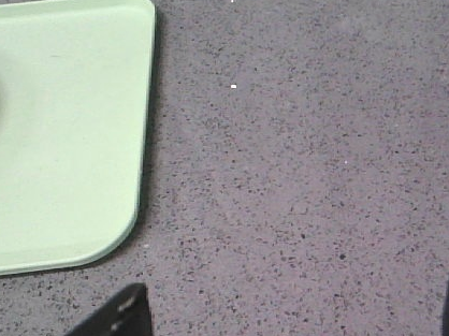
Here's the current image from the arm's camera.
Input: Which way, and how far, should the hand shift sideways to be centered on the tray near (51, 137)? Tell me briefly.
Output: That's 178 mm left.
Input: Is the gripper going to be short of the tray near (51, 137) even after moving 400 mm in the direction it points?
Output: No
